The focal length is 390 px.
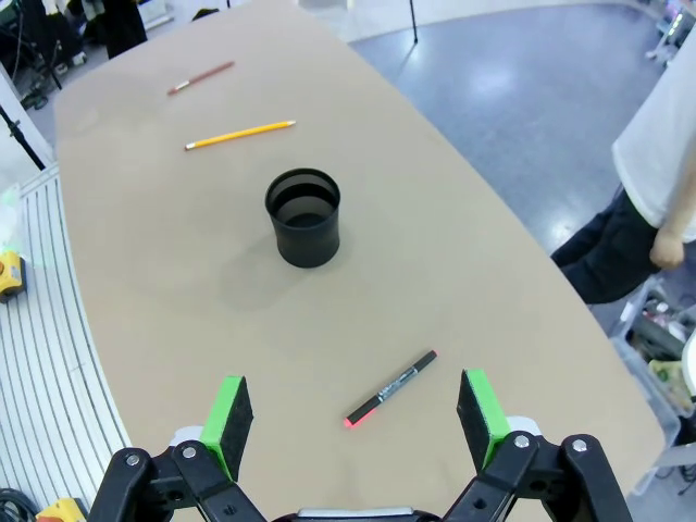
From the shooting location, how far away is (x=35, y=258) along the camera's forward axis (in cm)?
63.8

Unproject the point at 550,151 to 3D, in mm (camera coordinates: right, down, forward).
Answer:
(1103, -655, 1878)

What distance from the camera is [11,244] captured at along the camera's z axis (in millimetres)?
634

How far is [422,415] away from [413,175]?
1.102 ft

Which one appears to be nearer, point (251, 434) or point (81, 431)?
point (251, 434)

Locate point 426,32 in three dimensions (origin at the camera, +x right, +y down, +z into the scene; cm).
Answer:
(54.1, -164.2, 231.3)

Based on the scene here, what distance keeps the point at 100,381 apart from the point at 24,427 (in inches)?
8.40

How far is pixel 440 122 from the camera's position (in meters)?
1.92

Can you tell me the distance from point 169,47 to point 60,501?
0.90 metres

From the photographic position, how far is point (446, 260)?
507mm

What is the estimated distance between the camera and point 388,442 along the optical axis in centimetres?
41.2

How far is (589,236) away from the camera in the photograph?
110.8cm

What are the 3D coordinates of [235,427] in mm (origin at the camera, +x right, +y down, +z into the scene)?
(-36, 50, 116)

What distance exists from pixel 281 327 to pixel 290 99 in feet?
1.30

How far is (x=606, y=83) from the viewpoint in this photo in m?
2.26

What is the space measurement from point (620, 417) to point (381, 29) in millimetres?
2624

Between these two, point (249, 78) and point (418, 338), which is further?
point (249, 78)

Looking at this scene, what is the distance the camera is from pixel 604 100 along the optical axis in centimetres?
215.0

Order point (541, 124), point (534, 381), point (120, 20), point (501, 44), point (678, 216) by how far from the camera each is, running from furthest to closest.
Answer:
point (501, 44), point (541, 124), point (120, 20), point (678, 216), point (534, 381)

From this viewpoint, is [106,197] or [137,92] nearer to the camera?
[106,197]

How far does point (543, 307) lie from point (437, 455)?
238 mm

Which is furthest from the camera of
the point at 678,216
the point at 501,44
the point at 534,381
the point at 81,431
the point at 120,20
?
the point at 501,44

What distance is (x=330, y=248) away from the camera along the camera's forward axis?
1.564 feet
